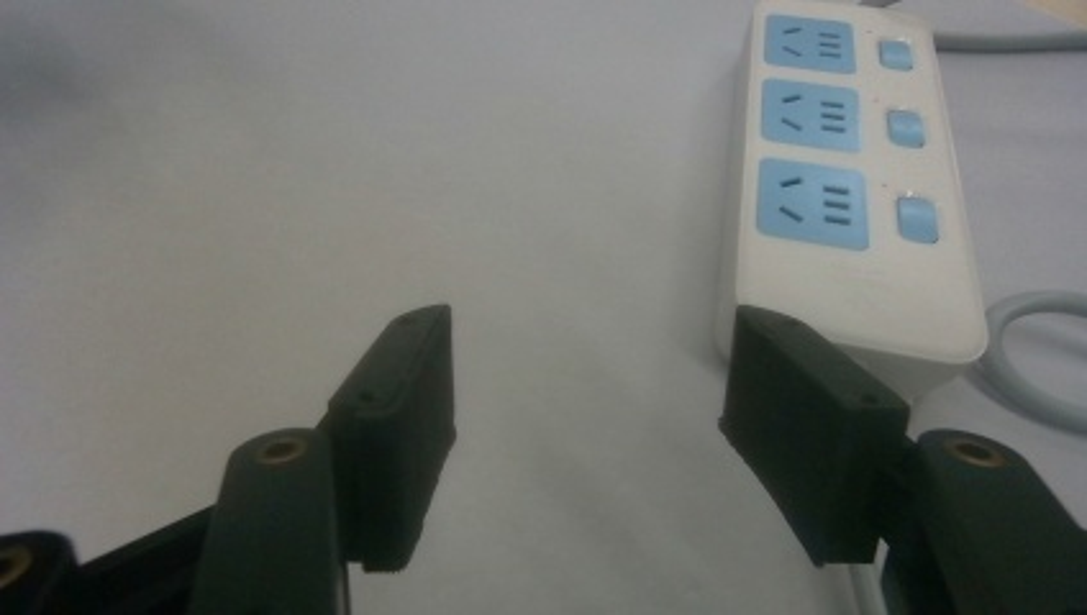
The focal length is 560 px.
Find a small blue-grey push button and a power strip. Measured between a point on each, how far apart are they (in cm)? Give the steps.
Small blue-grey push button: at (919, 226), depth ≈ 17.3 cm
Power strip: at (847, 234), depth ≈ 17.2 cm
Gap in the image plane ≈ 2.3 cm
Depth gap = 17.3 − 17.2 = 0.1 cm
Distance = √(gap in the image plane² + depth gap²) = √(2.3² + 0.1²) = 2.3 cm
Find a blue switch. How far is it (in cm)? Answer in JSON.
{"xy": [896, 55], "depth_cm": 21.5}
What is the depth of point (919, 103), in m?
0.20
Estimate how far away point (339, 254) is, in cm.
21.0
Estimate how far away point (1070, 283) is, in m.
0.20
